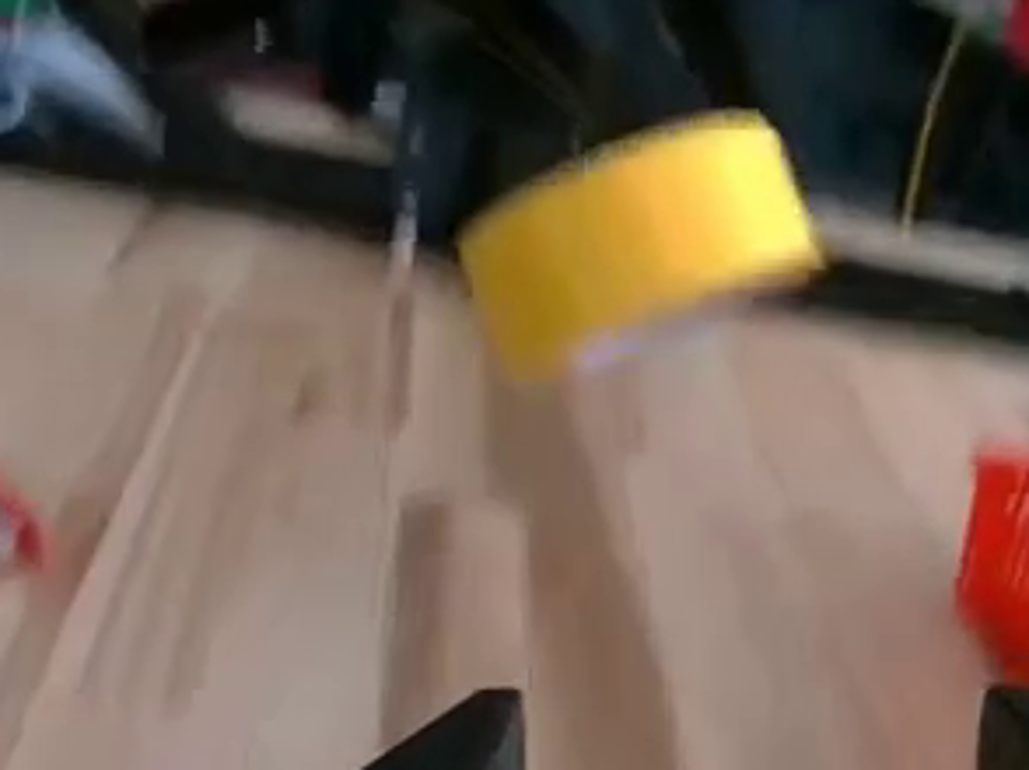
Q1. Determine the length of the yellow tape roll.
A1. 2.4 inches

Q2. How wide is the yellow tape roll, so I know how far to open the claw?
A2. 1.1 inches

